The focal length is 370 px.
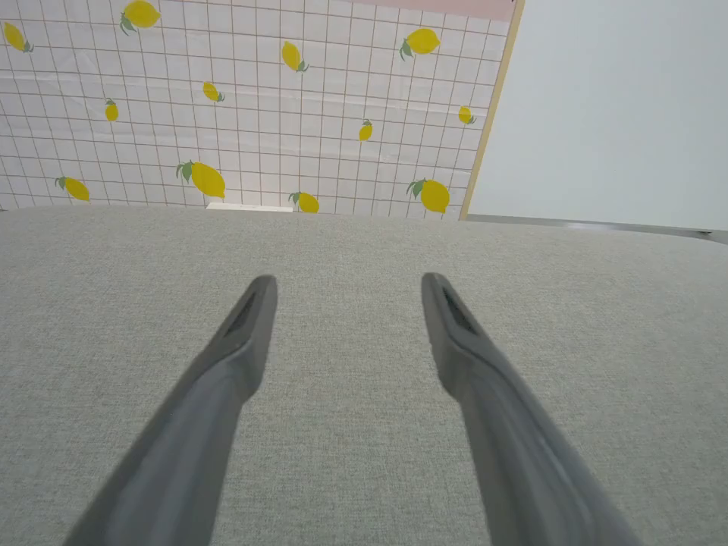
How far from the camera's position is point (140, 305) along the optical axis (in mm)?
285

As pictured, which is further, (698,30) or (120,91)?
(698,30)

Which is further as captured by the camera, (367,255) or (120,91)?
(120,91)

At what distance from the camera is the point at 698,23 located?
982 millimetres

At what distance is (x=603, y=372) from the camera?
287 millimetres

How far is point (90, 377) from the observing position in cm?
22.7

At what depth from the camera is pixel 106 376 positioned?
0.229 metres

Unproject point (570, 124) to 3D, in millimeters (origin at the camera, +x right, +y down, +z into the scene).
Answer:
(603, -435, 1104)

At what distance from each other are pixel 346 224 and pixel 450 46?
1.995 ft

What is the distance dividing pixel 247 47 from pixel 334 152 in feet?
0.979

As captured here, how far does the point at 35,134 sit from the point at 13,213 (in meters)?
0.603

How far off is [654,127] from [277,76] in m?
1.116

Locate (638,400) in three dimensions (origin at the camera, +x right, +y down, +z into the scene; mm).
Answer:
(191, 89, 270)

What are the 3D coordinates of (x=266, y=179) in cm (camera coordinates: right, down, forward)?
(-25.4, -24.5, 94.2)

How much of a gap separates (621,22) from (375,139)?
28.43 inches

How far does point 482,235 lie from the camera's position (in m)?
0.464

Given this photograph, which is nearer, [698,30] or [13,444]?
[13,444]

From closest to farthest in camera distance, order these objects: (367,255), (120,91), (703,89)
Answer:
(367,255) → (120,91) → (703,89)

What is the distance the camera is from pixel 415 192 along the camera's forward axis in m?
1.003

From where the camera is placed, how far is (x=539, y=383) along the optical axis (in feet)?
0.884

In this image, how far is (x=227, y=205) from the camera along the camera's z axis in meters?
0.971

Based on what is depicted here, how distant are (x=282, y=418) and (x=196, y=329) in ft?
0.333

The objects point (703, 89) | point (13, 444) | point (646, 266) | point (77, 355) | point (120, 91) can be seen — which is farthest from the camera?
point (703, 89)
